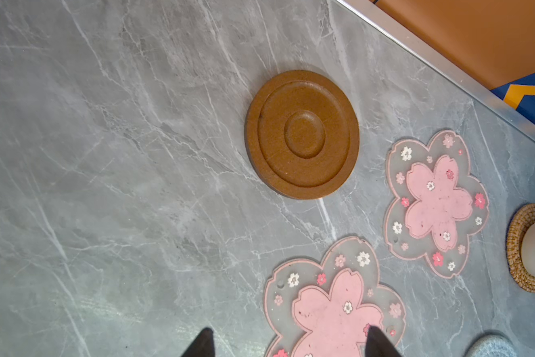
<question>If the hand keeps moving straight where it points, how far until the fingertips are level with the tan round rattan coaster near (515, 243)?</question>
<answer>20.9 centimetres</answer>
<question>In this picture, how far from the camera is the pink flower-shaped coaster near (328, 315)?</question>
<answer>25.3 centimetres</answer>
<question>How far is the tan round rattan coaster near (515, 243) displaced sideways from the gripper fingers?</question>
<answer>28.3 centimetres to the right</answer>
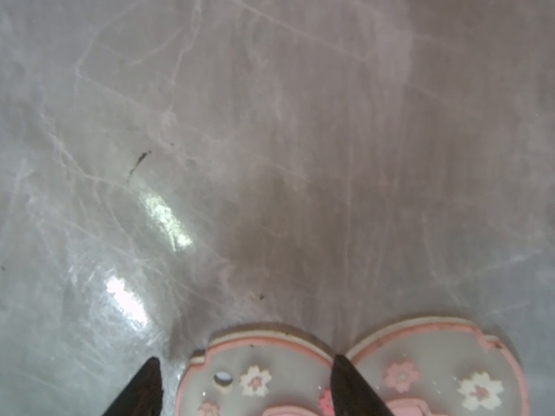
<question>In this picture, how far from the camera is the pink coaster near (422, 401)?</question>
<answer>10.0 centimetres</answer>
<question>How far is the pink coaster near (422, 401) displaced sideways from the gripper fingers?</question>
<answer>6.2 centimetres to the right</answer>
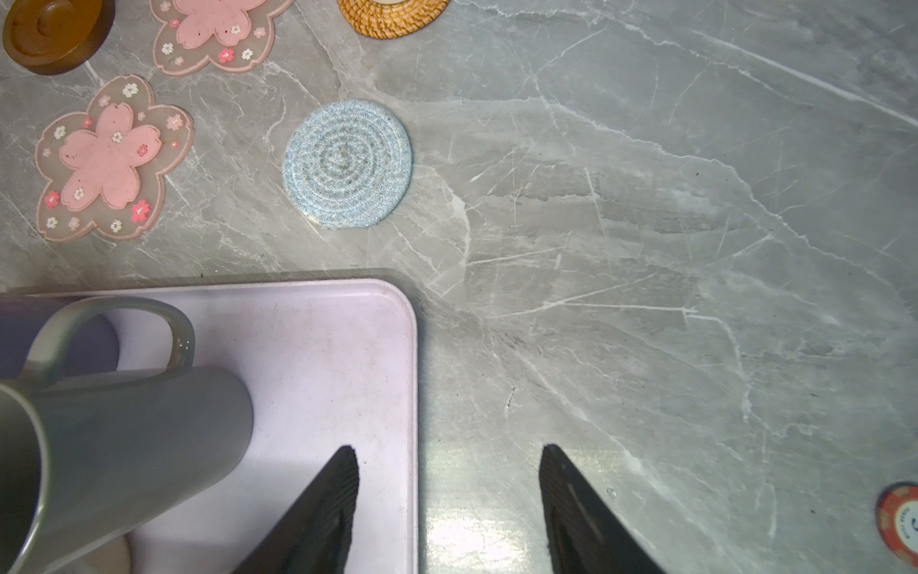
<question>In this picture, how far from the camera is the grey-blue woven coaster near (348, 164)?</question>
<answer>25.6 centimetres</answer>
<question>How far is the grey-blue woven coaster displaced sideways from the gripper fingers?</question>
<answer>7.6 centimetres to the left</answer>
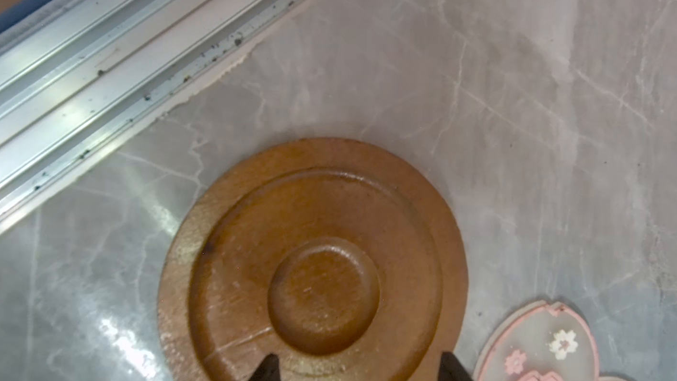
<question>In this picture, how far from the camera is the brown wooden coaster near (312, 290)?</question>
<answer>11.8 centimetres</answer>
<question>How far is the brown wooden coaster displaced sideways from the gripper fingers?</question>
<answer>1.6 centimetres to the left</answer>
